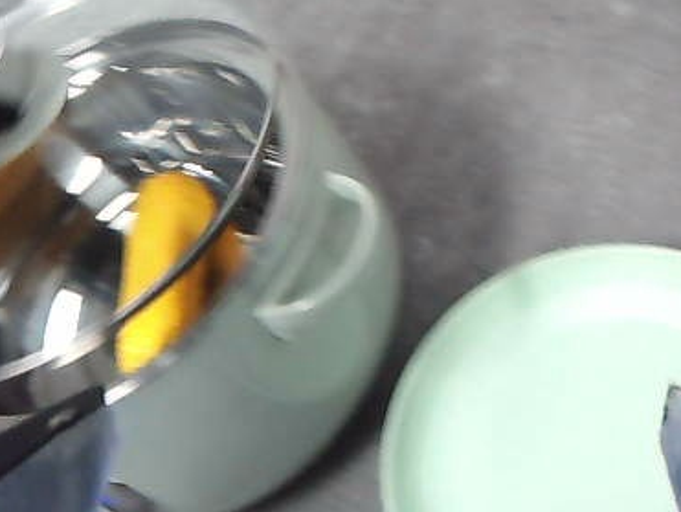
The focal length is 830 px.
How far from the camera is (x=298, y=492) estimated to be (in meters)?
0.427

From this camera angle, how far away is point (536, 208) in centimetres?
45.7

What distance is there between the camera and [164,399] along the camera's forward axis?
334 mm

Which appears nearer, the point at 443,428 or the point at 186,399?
the point at 186,399

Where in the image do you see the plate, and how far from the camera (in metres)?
(614, 432), 0.367 metres

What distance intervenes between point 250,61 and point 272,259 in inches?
5.06

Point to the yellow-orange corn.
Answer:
(166, 267)

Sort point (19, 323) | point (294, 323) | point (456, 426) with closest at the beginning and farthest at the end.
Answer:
point (294, 323) < point (456, 426) < point (19, 323)

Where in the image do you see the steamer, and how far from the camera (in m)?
[283, 362], 0.357 m

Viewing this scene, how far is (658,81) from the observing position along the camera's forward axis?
469 millimetres

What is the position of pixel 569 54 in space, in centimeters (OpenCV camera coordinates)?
(14.4, -12.7, 51.0)

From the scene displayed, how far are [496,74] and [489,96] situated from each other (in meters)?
0.018

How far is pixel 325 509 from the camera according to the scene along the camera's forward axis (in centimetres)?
41.5

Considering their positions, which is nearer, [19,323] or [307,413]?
[307,413]

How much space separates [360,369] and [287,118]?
4.84 inches

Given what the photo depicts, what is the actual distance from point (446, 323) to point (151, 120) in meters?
0.208

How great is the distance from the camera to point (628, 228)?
0.426 m

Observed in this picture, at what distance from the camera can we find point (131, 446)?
0.343 m

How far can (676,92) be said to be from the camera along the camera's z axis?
0.460m

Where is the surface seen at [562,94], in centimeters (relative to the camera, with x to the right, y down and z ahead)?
(13.5, -9.8, 49.4)
